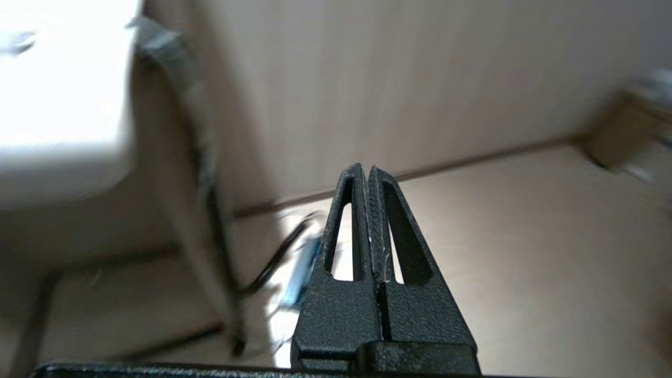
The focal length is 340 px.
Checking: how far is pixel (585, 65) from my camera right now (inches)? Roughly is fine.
38 in
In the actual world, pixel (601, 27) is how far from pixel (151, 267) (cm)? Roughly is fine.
138 cm
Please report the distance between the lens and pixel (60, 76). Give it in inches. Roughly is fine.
10 in
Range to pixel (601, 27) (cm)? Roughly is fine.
87 cm
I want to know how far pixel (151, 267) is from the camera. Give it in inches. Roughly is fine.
38 in
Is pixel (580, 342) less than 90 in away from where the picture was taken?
Yep
